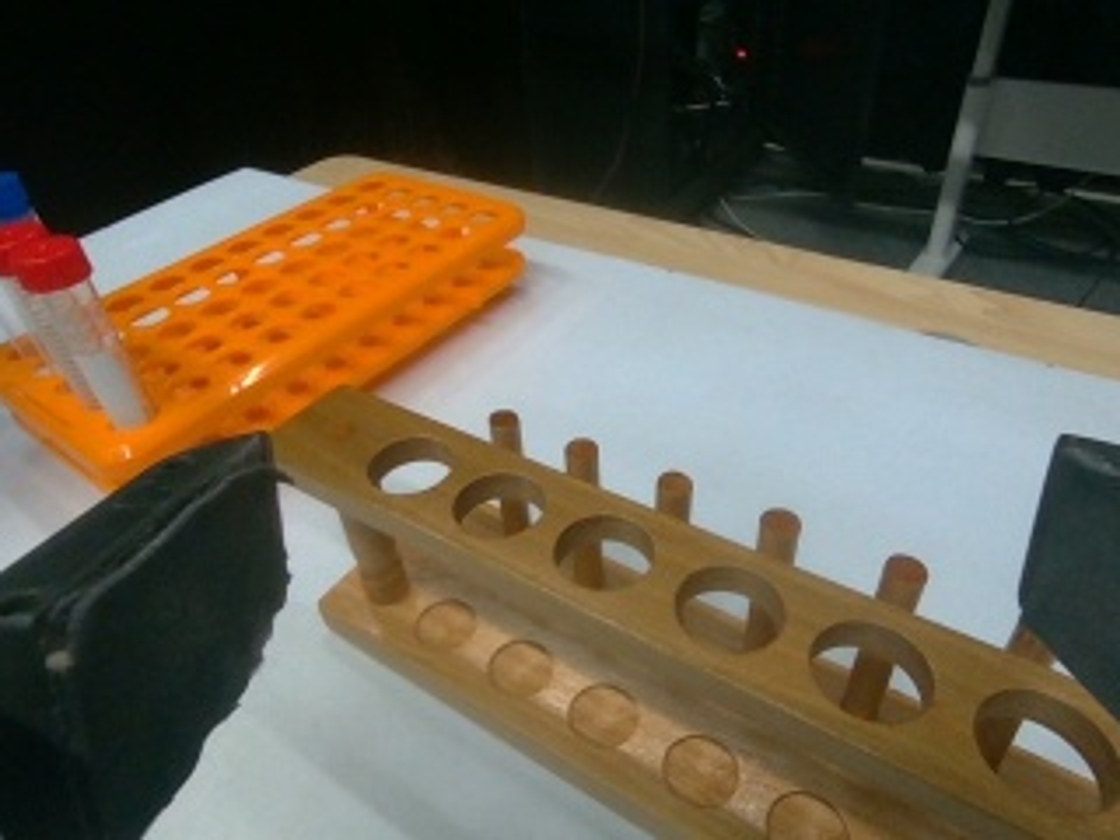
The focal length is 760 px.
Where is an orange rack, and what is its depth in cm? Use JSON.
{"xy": [292, 309], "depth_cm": 34.3}
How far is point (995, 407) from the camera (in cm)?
33.3
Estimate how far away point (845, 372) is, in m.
0.360
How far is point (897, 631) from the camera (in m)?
0.150
